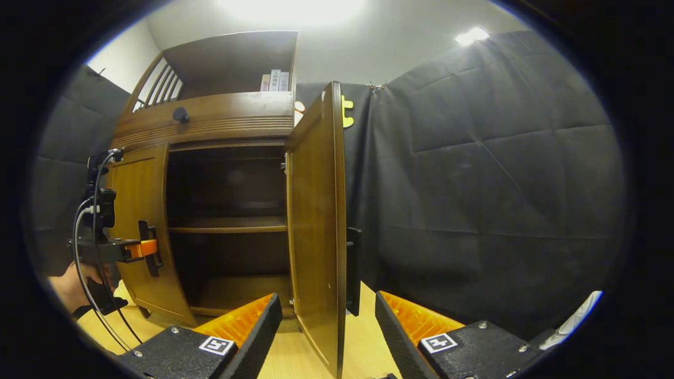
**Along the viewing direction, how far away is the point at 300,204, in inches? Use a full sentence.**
The point at 300,204 lies at roughly 12.8 in from the camera.

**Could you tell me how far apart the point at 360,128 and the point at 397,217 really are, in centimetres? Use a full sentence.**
Going straight from the point at 360,128 to the point at 397,217 covers 69.5 cm.

